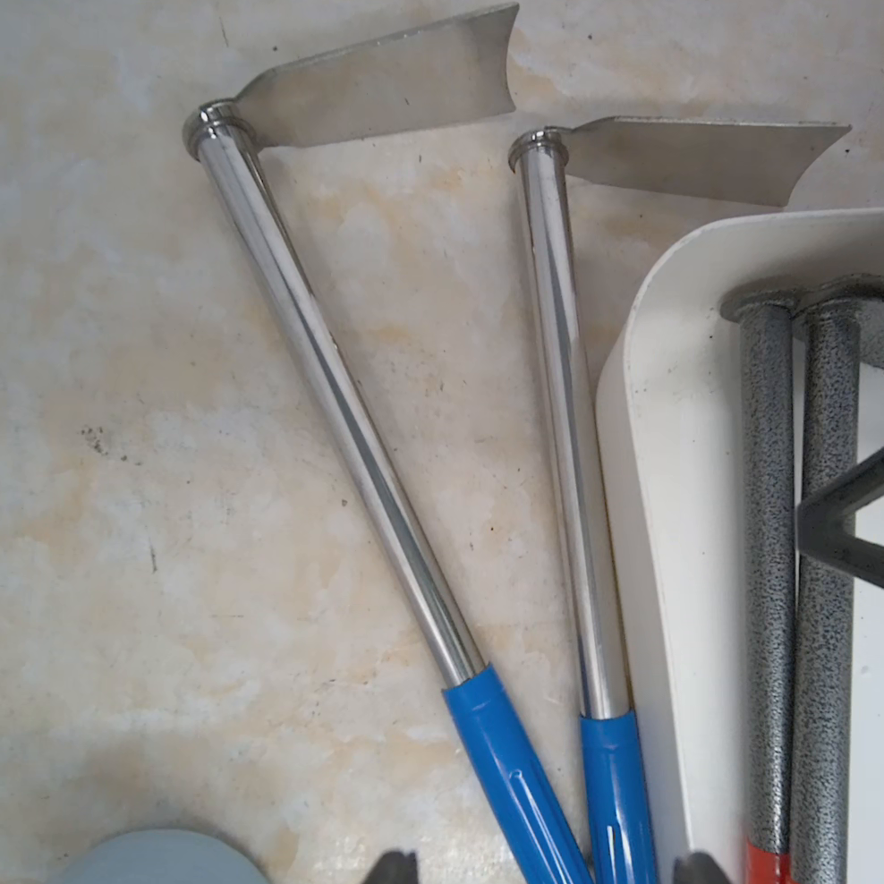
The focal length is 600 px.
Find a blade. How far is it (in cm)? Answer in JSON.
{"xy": [421, 79], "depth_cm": 25.0}
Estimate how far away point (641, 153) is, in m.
0.27
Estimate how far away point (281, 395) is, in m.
0.27
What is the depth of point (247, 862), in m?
0.25
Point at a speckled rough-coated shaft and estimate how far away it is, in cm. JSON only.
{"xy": [768, 339], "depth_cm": 25.5}
